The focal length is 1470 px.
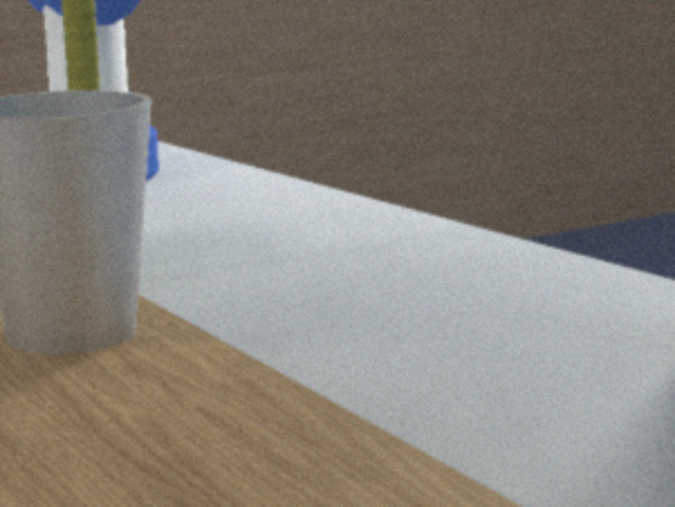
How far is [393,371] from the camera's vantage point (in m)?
0.608

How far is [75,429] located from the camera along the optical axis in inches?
20.70

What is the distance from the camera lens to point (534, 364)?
613 millimetres

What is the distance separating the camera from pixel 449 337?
2.136 ft

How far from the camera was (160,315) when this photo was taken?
2.184ft

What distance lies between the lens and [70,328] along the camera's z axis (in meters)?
0.609

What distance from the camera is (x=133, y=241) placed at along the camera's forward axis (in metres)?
0.618

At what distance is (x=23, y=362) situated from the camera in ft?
1.978
